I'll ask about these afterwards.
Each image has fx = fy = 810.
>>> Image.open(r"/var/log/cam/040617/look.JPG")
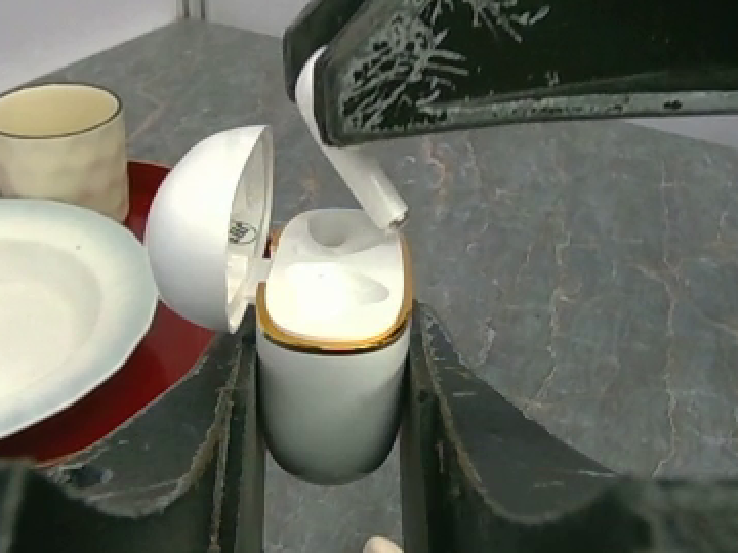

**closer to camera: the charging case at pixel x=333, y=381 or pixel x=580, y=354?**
the charging case at pixel x=333, y=381

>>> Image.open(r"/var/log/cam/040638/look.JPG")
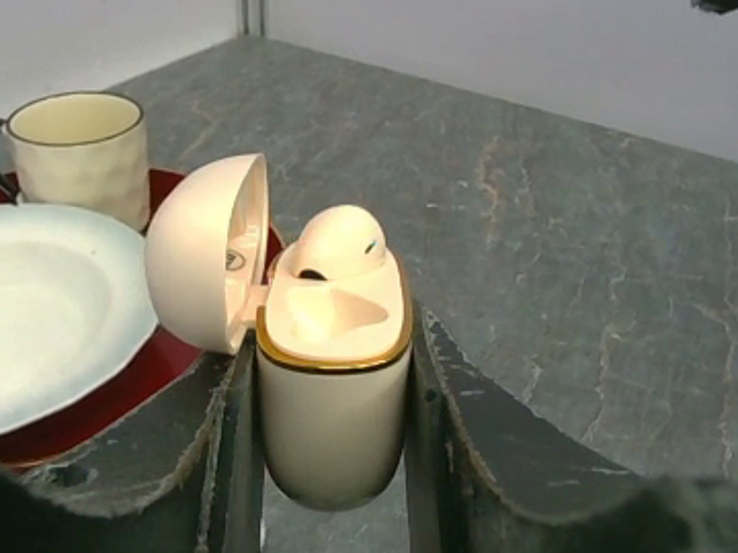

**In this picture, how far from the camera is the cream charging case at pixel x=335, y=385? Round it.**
approximately 11 cm

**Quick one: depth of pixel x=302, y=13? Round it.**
approximately 94 cm

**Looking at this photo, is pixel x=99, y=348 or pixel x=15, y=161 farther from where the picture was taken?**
pixel x=15, y=161

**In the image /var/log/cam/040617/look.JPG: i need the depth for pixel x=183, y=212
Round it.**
approximately 11 cm

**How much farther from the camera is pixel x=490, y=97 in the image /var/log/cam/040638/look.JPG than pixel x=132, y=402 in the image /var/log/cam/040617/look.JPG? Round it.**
43 cm

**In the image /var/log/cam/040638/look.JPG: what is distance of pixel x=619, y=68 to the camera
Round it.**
approximately 77 cm

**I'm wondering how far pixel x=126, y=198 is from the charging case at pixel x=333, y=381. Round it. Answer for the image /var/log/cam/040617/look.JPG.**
approximately 48 cm

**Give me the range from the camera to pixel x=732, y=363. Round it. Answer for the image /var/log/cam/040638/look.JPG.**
approximately 49 cm

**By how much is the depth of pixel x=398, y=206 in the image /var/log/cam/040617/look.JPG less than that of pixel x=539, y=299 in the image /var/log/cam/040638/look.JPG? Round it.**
41 cm

